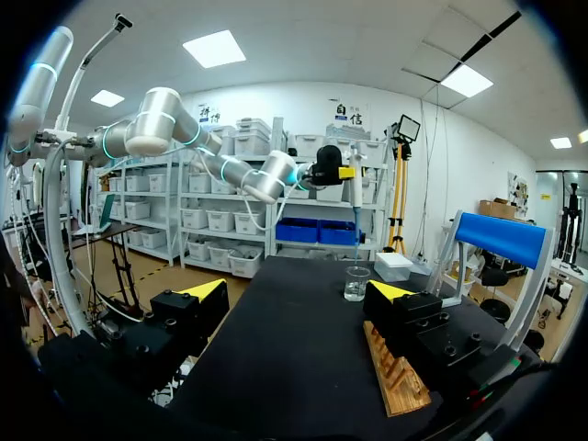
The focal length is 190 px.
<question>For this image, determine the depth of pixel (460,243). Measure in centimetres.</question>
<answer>36.9cm</answer>
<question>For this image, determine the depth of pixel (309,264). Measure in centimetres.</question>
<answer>74.3cm</answer>
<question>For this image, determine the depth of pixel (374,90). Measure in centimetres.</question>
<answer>219.3cm</answer>
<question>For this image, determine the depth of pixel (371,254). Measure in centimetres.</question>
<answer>227.1cm</answer>
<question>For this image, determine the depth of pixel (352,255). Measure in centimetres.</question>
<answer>234.9cm</answer>
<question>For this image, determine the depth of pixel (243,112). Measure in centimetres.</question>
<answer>238.5cm</answer>
